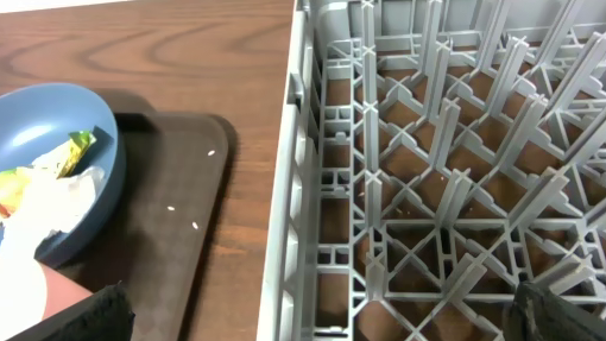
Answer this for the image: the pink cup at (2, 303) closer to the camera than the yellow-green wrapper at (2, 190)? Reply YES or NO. YES
